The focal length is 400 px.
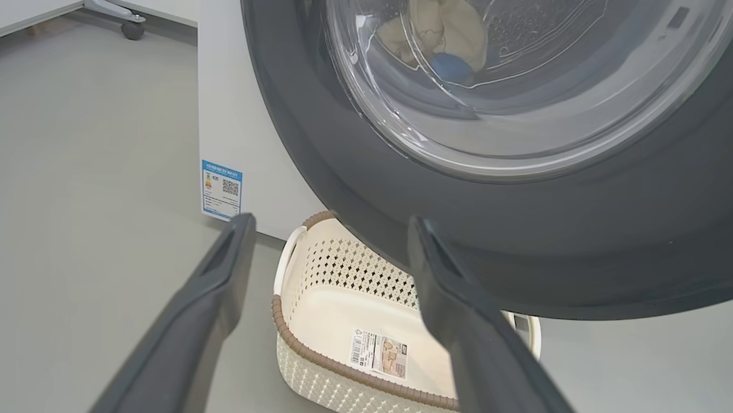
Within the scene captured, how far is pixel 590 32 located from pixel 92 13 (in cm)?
131.5

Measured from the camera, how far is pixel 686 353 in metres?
0.72

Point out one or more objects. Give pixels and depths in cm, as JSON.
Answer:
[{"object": "clothes", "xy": [440, 29], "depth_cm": 45.9}, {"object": "label sticker", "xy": [383, 354], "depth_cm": 56.4}]

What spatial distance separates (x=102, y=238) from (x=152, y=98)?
0.44 metres

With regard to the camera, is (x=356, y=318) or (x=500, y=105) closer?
(x=500, y=105)

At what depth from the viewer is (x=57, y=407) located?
421 millimetres

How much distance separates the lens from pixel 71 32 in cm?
102.6

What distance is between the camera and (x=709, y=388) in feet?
2.22

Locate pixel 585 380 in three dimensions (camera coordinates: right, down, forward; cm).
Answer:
(31.9, 25.5, 62.3)

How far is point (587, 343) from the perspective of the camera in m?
0.68

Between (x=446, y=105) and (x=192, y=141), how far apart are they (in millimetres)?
574

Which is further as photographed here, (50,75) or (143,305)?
(50,75)

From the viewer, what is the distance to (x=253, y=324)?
1.800 feet

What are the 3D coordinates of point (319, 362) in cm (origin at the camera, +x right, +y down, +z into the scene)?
(-4.5, 14.7, 38.5)

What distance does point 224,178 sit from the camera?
0.57 meters

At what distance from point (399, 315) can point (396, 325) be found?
19 mm

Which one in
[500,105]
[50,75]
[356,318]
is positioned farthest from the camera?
[50,75]

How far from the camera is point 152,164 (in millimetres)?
726
